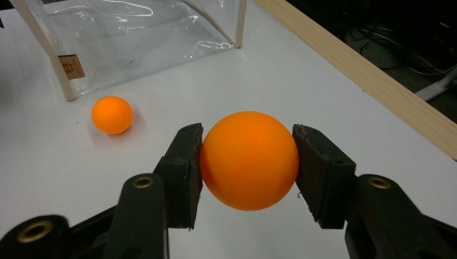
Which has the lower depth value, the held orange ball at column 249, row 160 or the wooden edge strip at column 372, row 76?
Looks like the held orange ball.
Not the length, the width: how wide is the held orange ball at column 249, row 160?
Approximately 37 millimeters.
